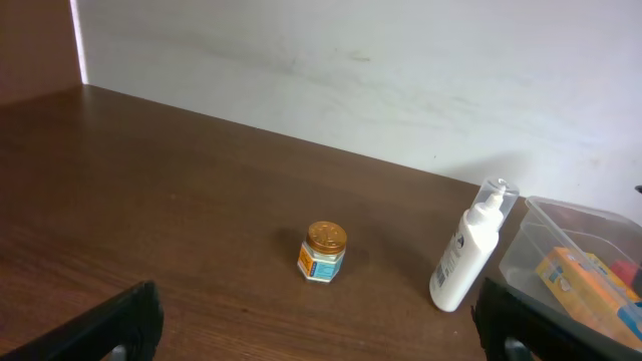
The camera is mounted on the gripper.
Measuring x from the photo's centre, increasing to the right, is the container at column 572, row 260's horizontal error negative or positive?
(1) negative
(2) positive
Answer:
(2)
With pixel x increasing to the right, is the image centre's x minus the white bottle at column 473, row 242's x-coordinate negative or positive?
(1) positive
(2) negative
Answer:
(2)
